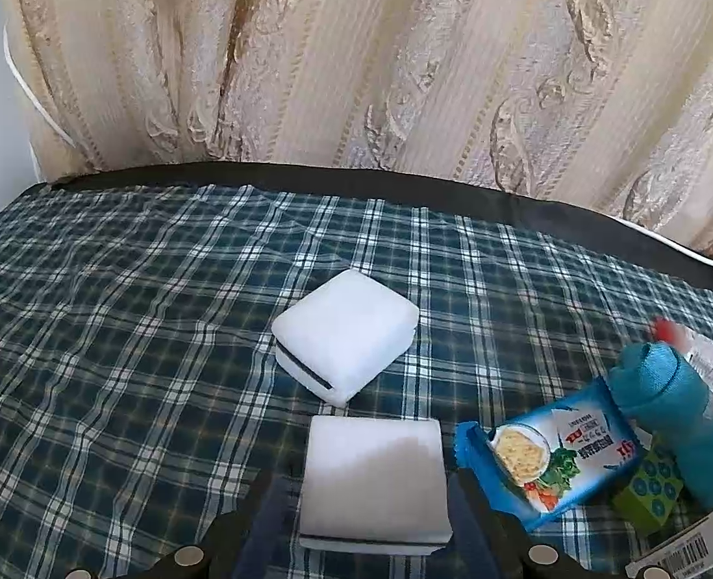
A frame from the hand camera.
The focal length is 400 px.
From the look of it, the spot at pixel x=190, y=348 is 197 mm from the camera.
The distance of the spot at pixel x=641, y=481 from the spot at pixel x=147, y=166 is about 494 mm.
From the viewpoint of this photo, the spot at pixel x=641, y=481 is 137 mm away.
